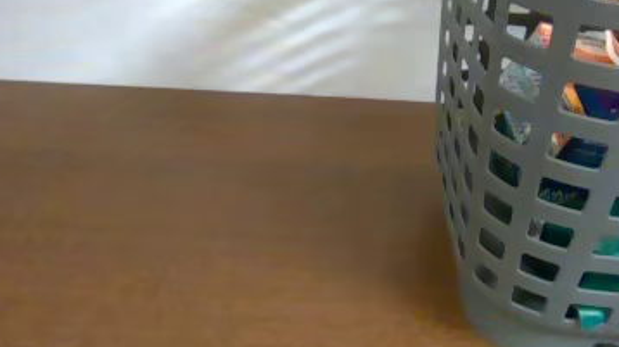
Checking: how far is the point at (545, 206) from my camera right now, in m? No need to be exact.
0.25 meters.

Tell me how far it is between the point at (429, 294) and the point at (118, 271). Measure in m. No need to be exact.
0.20 meters.

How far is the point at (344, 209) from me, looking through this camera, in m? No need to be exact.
0.44 meters.

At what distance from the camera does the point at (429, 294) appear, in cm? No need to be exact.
36 centimeters.

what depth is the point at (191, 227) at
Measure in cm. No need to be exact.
41 centimeters.

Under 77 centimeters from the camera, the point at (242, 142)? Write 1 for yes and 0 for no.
1

